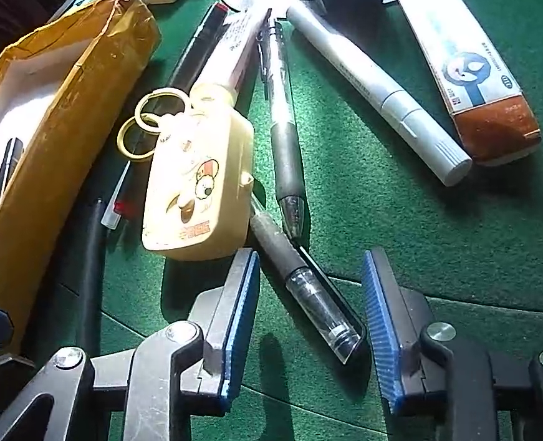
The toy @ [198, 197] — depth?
5.6 in
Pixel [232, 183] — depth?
5.5 in
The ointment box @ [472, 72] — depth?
4.9 in
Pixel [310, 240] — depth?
5.8 in
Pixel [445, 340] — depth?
3.0 in
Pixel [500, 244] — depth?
4.5 in
